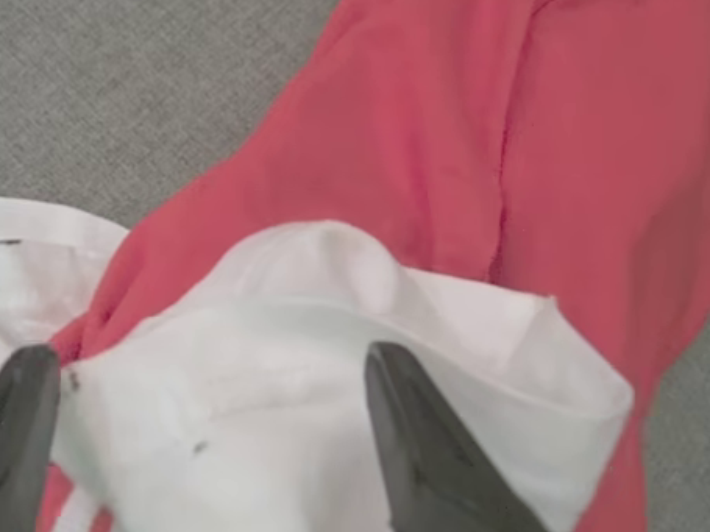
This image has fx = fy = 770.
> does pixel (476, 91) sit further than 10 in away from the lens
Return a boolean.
false
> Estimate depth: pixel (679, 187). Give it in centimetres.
20.2 cm
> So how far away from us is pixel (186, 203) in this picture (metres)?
0.160 m
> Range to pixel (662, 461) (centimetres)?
22.8 cm
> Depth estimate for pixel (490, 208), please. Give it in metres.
0.189 m
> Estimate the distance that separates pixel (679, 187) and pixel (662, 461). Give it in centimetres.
7.9 cm
